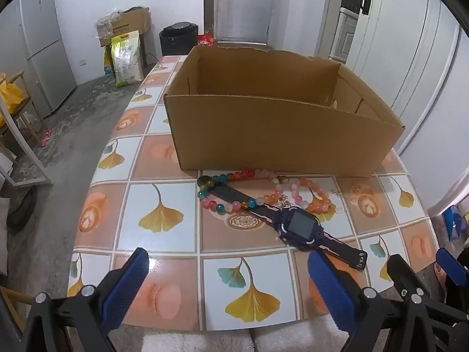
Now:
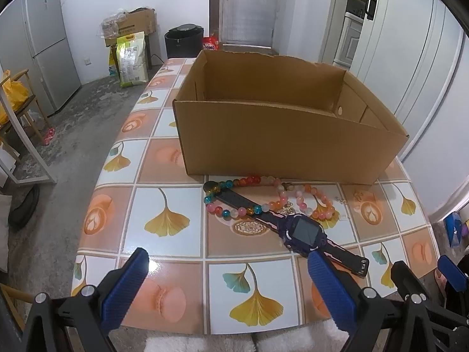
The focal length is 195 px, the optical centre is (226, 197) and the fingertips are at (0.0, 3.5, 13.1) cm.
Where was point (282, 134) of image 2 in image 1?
[276, 125]
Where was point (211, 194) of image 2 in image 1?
[205, 188]
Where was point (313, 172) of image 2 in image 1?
[309, 165]
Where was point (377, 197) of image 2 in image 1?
[374, 190]
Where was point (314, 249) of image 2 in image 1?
[311, 243]
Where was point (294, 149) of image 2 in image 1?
[288, 141]
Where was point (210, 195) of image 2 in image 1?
[204, 190]
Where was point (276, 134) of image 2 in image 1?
[270, 125]
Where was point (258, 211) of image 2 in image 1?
[253, 205]
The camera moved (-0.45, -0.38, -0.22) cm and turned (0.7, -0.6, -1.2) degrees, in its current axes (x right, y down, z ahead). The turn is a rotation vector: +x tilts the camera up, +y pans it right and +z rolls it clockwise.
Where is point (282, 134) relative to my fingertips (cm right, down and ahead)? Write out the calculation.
Match in image 1: (276, 125)
Lens distortion: small
Without the rotation = (276, 125) rotated by (-0.7, 0.6, 1.2) degrees = (279, 129)
Disparity in y = 129 - 134 = -5 px, too small to triangulate
Depth ~ 18.6 cm
Right of the camera ~ 5.8 cm
Down from the camera ~ -6.5 cm
From the fingertips = (right, down, depth) - fingertips = (5.8, -6.5, 18.6) - (0.0, 3.5, 13.1) = (5.8, -10.0, 5.5) cm
Between the fingers? no
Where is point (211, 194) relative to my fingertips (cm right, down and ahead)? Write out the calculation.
Match in image 1: (205, 188)
Lens distortion: small
Without the rotation = (205, 188) rotated by (-0.7, 0.6, 1.2) degrees = (207, 190)
Disparity in x = 207 - 211 = -4 px, too small to triangulate
Depth ~ 22.7 cm
Right of the camera = (x - centre x) * depth / focal length = (211 - 226) * 22.7 / 195 = -1.7 cm
Down from the camera = (y - centre y) * depth / focal length = (194 - 197) * 22.7 / 195 = -0.3 cm
From the fingertips = (right, down, depth) - fingertips = (-1.7, -0.3, 22.7) - (0.0, 3.5, 13.1) = (-1.7, -3.8, 9.6) cm
Between the fingers? no
